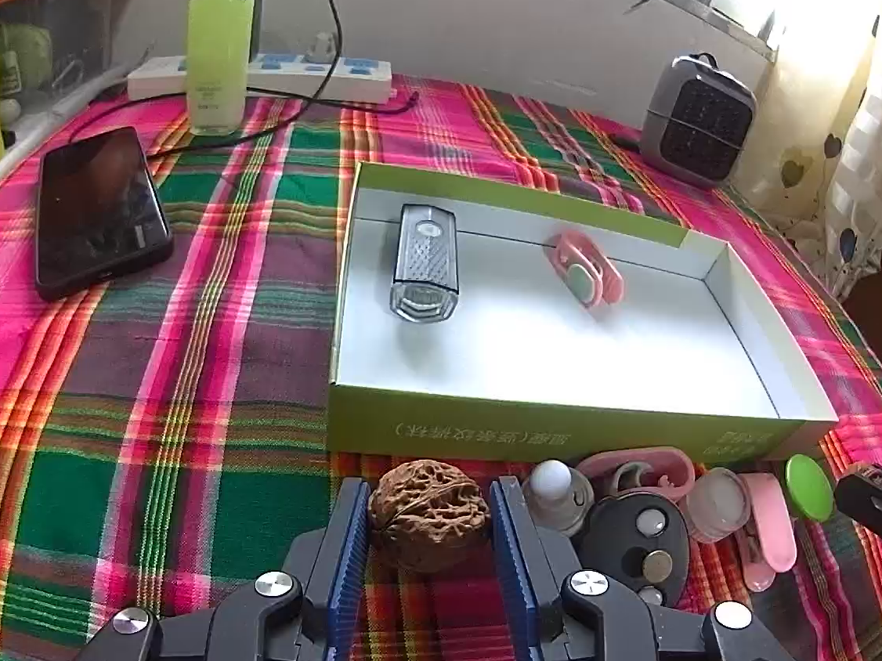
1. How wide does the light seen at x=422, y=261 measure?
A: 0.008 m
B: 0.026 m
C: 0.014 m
B
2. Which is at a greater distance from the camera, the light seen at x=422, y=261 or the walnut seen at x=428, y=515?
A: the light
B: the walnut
A
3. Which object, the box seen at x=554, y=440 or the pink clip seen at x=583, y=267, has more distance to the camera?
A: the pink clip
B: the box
A
